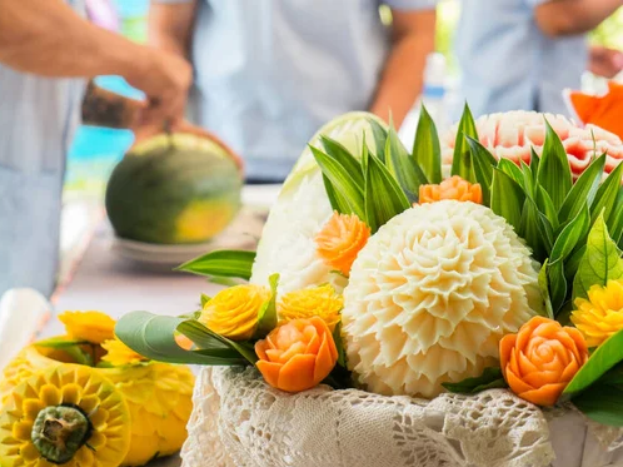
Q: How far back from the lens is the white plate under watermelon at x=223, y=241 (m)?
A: 1.98
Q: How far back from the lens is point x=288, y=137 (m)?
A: 2.66
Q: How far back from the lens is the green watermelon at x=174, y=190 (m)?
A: 1.90
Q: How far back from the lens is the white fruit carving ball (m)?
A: 1.02
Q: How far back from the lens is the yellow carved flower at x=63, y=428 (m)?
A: 1.22
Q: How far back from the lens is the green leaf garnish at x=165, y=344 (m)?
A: 1.08
